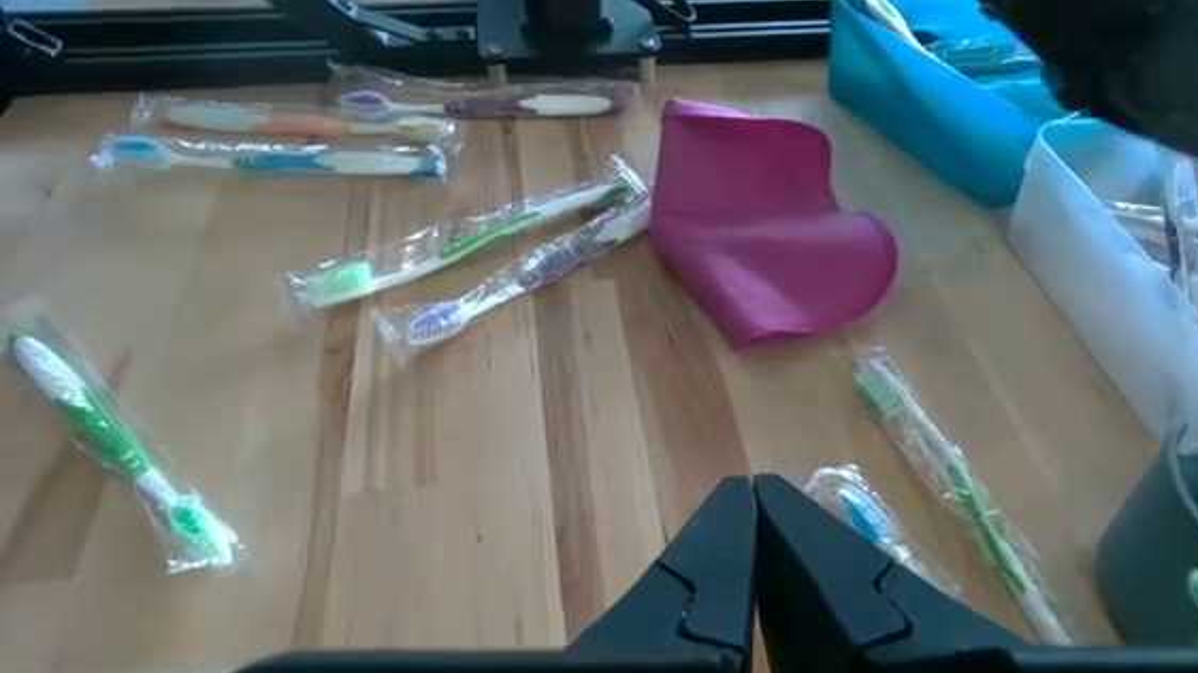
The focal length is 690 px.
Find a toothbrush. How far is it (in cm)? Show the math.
Position in the image: (124, 150)
Opposite edges: (101, 151), (444, 165)
Size in the image = √((444 − 101)² + (165 − 151)²) = 343 px
Physical size ≈ 19.5 cm
Depth = focal length × physical size / size in the image = 690 × 19.5 / 343 = 39.2 cm
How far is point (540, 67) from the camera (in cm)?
47.7
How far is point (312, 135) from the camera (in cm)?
42.6
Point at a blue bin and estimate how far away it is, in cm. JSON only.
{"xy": [964, 122], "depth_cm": 41.7}
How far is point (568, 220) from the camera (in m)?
0.402
